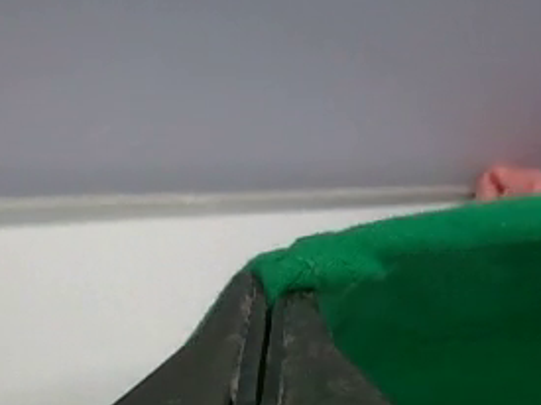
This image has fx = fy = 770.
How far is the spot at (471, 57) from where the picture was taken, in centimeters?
88.4 cm
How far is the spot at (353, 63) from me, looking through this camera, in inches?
32.8 in
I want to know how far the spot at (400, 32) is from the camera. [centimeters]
82.0 cm
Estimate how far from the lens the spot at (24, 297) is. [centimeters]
73.6 cm
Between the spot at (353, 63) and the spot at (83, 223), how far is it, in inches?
13.2 in
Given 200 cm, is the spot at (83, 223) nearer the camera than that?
yes
